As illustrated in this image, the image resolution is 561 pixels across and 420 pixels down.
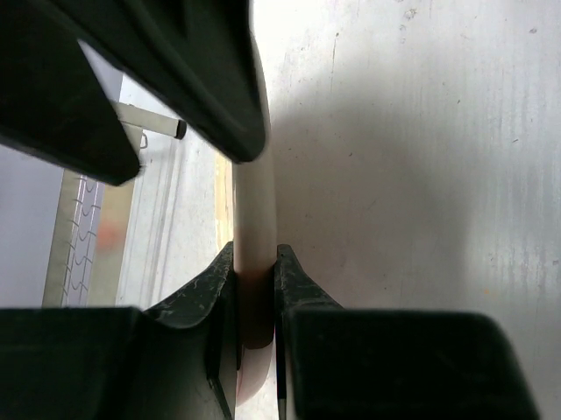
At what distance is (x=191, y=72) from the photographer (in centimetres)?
6.1

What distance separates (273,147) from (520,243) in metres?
0.180

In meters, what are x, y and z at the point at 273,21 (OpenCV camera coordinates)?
(-0.001, -0.168, 0.298)

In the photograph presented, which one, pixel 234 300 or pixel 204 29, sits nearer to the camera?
pixel 204 29

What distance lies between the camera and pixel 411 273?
176mm

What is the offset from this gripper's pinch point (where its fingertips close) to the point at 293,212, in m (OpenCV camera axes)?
(0.019, -0.018, 0.098)

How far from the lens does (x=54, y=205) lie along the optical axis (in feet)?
2.066

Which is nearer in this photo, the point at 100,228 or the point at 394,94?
the point at 394,94

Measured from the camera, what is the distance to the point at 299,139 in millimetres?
253

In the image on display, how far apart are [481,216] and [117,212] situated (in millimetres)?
337

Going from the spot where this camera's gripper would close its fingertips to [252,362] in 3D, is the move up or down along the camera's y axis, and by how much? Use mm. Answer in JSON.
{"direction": "down", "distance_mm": 33}

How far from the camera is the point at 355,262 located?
0.202 meters

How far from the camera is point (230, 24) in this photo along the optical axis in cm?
7.1

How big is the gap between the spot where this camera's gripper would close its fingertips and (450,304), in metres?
0.092

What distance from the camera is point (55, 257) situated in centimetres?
58.4

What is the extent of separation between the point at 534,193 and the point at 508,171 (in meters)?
0.014

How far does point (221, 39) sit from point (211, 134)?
1.9 centimetres

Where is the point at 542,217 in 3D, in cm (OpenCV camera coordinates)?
(10.8, 0.2, 13.7)

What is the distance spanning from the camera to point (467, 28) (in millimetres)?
168

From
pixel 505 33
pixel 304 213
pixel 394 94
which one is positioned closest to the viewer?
pixel 505 33

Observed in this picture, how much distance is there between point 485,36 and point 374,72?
0.061 meters

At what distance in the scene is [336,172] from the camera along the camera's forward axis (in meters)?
0.221

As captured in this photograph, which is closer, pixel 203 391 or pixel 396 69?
pixel 203 391

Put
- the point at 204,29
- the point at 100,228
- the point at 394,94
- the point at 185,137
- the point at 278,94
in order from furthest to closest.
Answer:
the point at 185,137, the point at 100,228, the point at 278,94, the point at 394,94, the point at 204,29

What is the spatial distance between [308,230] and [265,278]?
12.6 centimetres

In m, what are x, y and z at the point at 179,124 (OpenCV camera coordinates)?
(-0.111, -0.105, 0.405)

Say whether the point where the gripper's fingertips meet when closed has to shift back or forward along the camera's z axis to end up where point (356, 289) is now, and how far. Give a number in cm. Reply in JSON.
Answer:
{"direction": "forward", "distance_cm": 5.0}
